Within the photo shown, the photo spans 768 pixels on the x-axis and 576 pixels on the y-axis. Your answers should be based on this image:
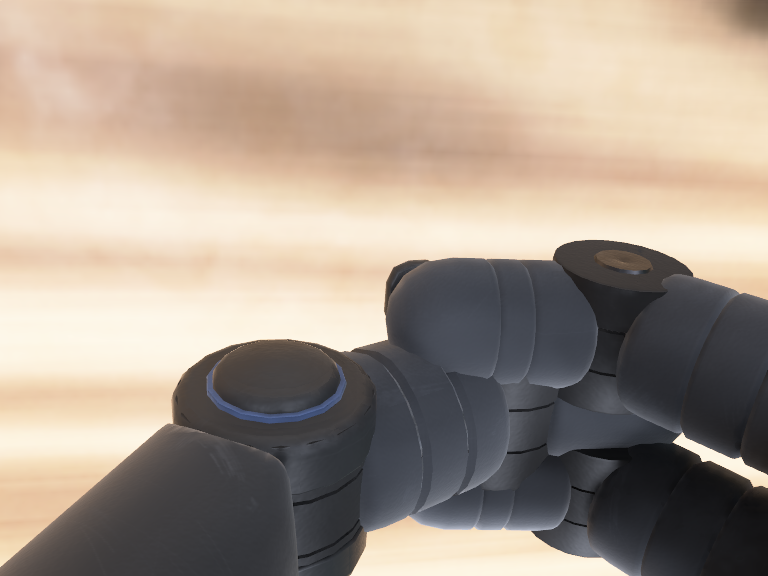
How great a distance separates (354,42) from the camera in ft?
0.72

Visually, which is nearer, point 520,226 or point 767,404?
point 767,404

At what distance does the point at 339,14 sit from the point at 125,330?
12.8 cm

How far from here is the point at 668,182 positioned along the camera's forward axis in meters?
0.26

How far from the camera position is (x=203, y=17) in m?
0.21

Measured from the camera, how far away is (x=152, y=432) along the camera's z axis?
26.4cm

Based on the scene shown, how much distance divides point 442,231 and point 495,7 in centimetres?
7.6

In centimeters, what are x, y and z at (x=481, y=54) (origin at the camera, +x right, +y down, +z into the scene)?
(3.2, -7.6, 22.9)

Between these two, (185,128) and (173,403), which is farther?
(185,128)

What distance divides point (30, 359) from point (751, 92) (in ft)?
0.89

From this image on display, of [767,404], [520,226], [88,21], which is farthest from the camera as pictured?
[520,226]

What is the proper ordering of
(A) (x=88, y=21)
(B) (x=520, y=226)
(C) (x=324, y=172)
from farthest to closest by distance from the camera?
(B) (x=520, y=226), (C) (x=324, y=172), (A) (x=88, y=21)

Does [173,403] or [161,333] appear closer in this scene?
[173,403]

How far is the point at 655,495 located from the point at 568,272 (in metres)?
0.04

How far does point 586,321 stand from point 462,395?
21 mm

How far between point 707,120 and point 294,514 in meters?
0.23

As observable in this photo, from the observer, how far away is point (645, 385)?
100mm

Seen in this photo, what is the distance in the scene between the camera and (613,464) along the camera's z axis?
0.375 ft

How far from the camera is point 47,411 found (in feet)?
0.83

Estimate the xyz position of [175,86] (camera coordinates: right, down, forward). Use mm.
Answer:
(-64, -62, 215)

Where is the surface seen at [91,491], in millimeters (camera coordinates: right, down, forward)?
(-31, 22, 76)

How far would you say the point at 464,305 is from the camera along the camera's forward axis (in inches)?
3.99

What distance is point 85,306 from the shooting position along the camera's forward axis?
0.24 meters
